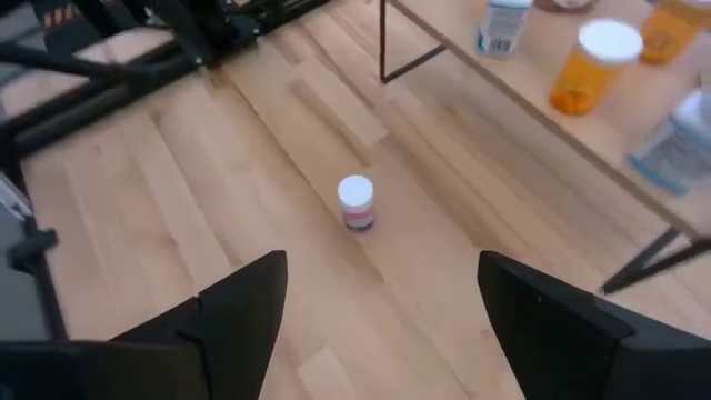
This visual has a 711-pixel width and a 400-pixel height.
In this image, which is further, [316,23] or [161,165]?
[316,23]

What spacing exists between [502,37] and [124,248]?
501mm

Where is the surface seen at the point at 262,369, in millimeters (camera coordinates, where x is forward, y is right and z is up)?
(86, -21, -40)

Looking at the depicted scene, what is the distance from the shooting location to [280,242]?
44.6cm

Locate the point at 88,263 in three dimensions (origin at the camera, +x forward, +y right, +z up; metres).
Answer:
(0.454, -0.335, -0.078)

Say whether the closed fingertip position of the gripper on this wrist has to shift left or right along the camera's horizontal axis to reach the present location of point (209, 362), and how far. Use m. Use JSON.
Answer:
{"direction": "left", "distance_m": 0.034}

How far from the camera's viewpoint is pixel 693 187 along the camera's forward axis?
0.874 feet

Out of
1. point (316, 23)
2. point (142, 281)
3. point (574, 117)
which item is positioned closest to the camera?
point (574, 117)

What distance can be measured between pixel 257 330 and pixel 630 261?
0.466m

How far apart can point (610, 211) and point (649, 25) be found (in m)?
0.206

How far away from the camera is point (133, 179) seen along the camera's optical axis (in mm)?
510

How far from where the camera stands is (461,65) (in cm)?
56.0

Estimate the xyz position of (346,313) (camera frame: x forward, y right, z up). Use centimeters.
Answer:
(40.0, -0.7, -12.4)

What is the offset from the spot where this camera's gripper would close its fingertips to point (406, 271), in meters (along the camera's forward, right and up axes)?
(0.308, 0.052, -0.061)

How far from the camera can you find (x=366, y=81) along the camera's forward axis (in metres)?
0.560

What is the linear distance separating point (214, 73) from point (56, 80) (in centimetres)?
28.0

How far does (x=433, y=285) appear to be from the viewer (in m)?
0.408

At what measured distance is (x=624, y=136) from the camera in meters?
0.308

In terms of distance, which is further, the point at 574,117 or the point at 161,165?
the point at 161,165

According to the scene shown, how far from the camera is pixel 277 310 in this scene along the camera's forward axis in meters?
0.095

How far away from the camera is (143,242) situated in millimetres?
462

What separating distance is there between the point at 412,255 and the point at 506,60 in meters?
0.230

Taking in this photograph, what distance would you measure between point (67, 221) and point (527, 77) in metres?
0.593

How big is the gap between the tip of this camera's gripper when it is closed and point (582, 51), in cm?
27.0

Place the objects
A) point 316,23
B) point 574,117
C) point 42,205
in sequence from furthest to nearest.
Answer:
point 316,23
point 42,205
point 574,117

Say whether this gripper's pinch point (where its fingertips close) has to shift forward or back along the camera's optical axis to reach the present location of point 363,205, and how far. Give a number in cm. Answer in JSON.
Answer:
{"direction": "forward", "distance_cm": 26.8}
